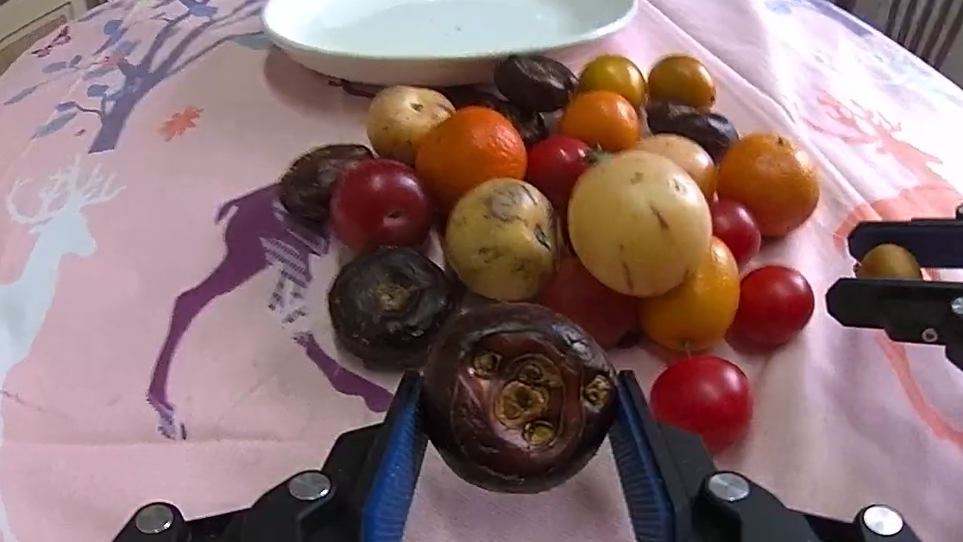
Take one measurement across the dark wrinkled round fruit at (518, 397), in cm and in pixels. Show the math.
Real size: about 4.0 cm
Edge pixels: (506, 491), (531, 305)
Apparent size = sqrt((531 - 506)^2 + (491 - 305)^2) = 188 px
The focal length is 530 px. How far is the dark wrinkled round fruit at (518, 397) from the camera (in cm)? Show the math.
Distance from the camera = focal length * real size / apparent size = 530 * 4.0 / 188 = 11.3 cm
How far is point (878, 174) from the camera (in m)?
0.251
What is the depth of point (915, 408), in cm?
14.9
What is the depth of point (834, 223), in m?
0.218
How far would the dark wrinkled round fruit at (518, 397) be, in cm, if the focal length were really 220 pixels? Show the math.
Distance from the camera = focal length * real size / apparent size = 220 * 4.0 / 188 = 4.7 cm
